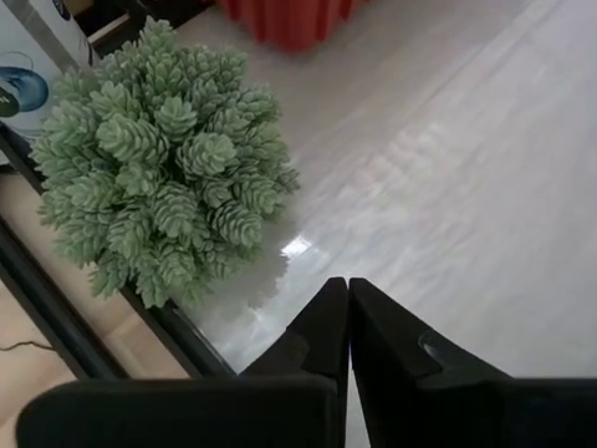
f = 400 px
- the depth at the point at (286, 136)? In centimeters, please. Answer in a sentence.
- Along the camera's viewing axis, the point at (286, 136) is 34.5 cm out.
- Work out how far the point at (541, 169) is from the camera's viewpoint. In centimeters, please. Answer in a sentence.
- Looking through the camera, the point at (541, 169) is about 33.5 cm away.
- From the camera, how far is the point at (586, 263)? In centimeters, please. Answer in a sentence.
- The point at (586, 263) sits 31.0 cm from the camera.
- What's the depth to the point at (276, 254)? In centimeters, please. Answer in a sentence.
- The point at (276, 254) is at a depth of 31.4 cm.
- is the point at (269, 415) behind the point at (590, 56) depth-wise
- no
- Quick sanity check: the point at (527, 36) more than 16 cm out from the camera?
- yes
